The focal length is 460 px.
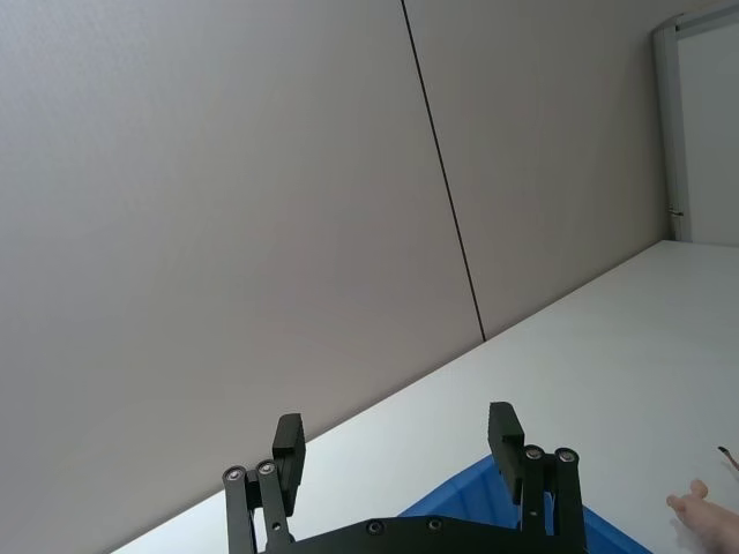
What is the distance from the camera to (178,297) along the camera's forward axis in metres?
0.476

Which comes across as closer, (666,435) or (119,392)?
(666,435)

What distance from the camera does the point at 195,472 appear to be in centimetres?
50.9

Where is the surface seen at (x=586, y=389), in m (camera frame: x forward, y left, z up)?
(0.511, -0.242, -0.135)

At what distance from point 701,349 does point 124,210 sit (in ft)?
2.111

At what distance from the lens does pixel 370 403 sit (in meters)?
0.602

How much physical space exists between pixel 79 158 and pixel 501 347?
549 mm

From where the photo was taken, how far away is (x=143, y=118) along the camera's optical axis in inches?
17.25

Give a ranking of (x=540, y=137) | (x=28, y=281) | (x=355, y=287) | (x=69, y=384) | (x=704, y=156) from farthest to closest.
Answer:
1. (x=704, y=156)
2. (x=540, y=137)
3. (x=355, y=287)
4. (x=69, y=384)
5. (x=28, y=281)

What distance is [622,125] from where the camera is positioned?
73.7cm

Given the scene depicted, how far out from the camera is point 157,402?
1.576 feet

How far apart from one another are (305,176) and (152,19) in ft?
0.682

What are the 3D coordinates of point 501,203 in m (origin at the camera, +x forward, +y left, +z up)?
(0.653, -0.187, 0.096)

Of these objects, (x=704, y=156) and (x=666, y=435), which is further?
(x=704, y=156)

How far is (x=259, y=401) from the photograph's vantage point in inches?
20.92

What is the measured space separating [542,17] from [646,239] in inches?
16.95

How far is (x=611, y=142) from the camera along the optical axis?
2.400ft

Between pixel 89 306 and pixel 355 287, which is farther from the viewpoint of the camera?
pixel 355 287

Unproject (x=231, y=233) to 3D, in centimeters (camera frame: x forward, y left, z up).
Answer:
(49.1, 15.1, 3.9)

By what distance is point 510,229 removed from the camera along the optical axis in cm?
66.8

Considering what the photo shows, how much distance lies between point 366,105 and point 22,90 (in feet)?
1.100

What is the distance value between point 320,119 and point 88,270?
28.7cm

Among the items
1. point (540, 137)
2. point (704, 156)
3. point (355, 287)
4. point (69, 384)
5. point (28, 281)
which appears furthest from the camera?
point (704, 156)
